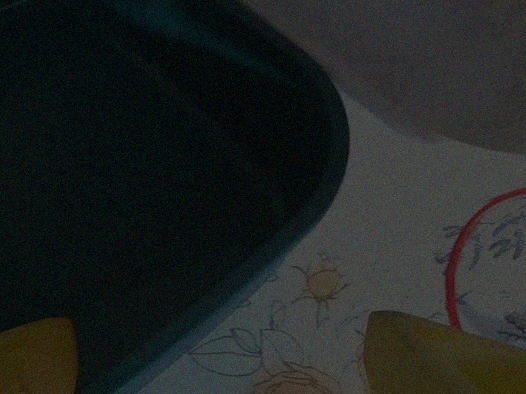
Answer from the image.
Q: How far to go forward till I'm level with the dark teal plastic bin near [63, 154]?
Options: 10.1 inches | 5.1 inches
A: 5.1 inches
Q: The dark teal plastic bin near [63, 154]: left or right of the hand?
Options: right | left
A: left
